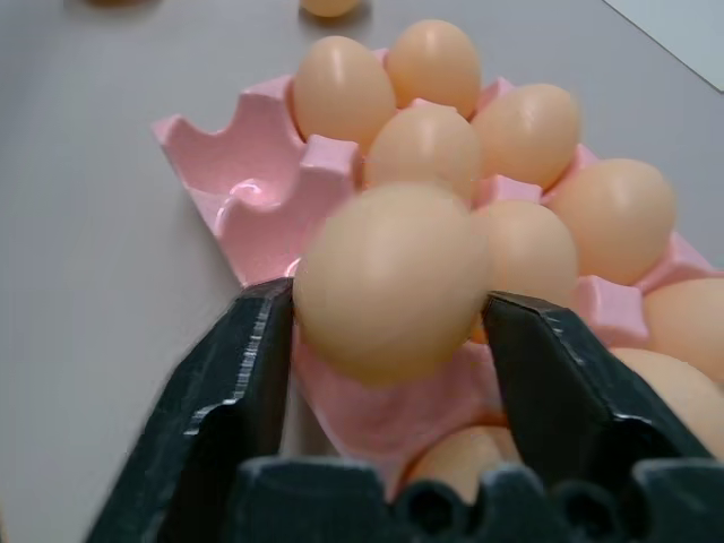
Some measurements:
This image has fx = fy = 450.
Compared with 0.6 inches, is the tan-orange oval egg narrower? Reply YES or NO.

NO.

what's the camera-frame offset from the tan-orange oval egg at (390,282) to the egg carton at (263,187) (left/right, up/down, forward/back)? Answer in inches.

Left by 1.7 inches, then up by 1.3 inches, then forward by 3.5 inches.

